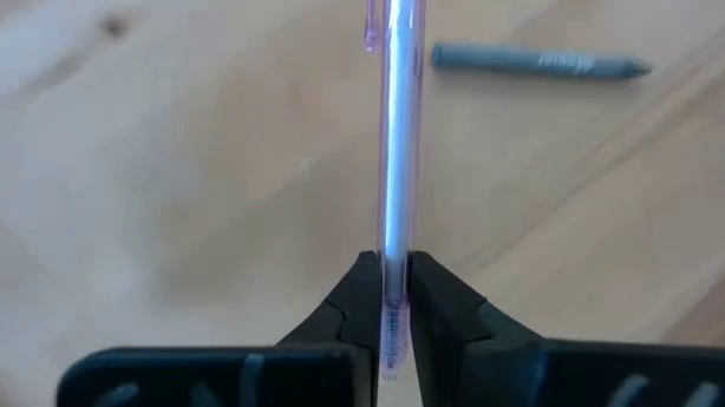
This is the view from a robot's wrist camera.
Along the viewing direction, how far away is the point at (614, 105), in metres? 0.15 m.
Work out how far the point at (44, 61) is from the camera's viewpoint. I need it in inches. 5 in.
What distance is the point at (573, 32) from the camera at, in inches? 6 in.
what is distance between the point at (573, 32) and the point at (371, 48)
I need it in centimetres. 8 cm.
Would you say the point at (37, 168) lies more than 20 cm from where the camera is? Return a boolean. False
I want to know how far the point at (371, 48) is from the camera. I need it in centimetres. 13 cm.
